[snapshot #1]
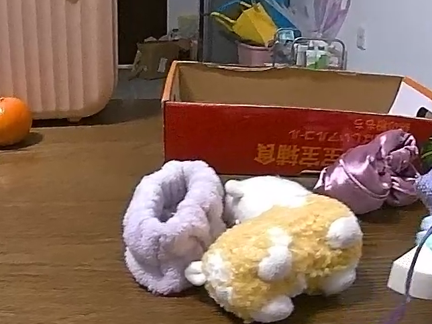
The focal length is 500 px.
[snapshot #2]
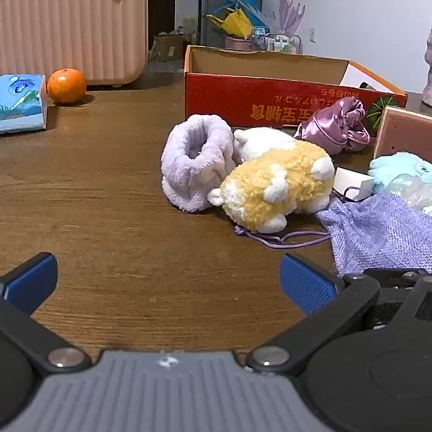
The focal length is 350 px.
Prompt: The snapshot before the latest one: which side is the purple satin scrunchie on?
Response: right

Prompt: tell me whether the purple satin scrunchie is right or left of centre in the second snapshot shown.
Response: right

